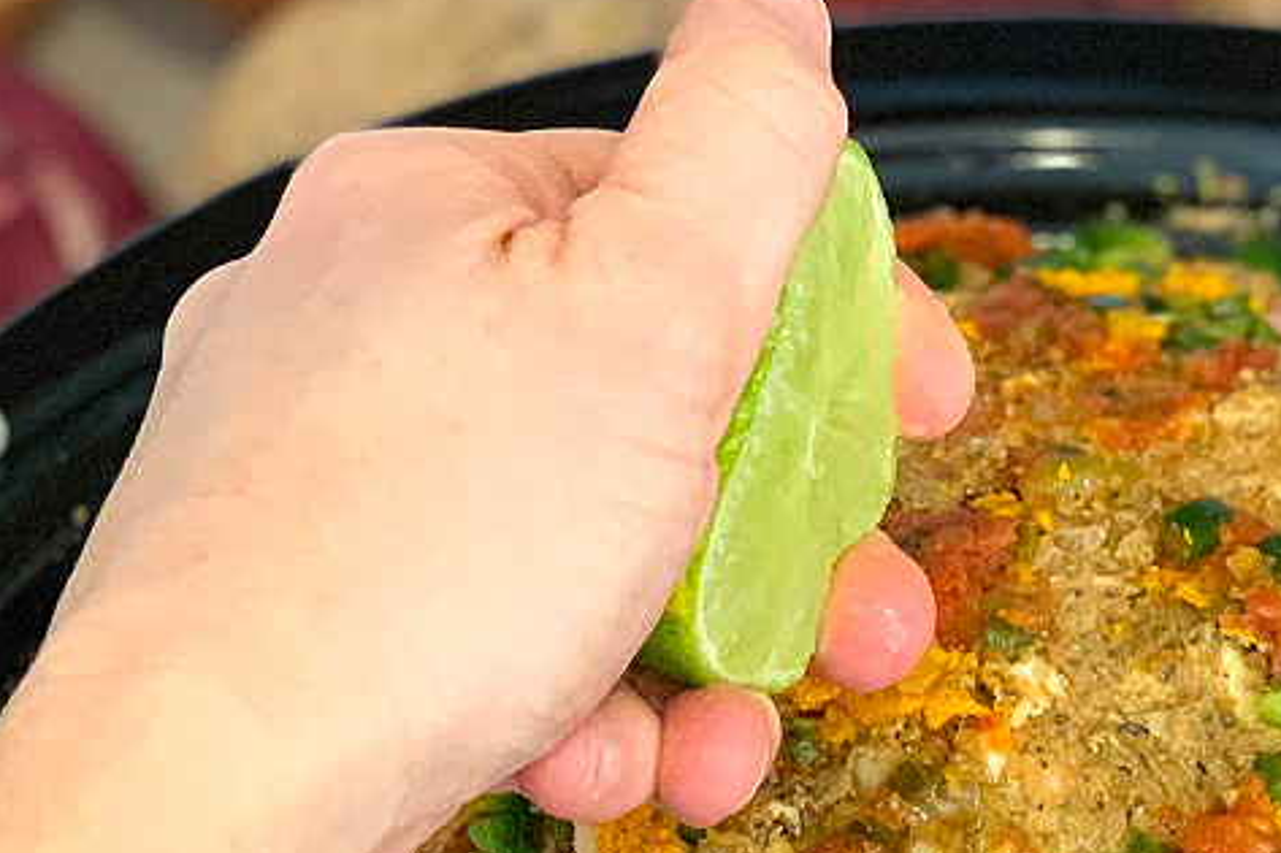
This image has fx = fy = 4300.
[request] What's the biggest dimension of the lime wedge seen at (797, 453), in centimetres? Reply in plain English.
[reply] The object referred to as the lime wedge seen at (797, 453) is roughly 5.5 cm long.
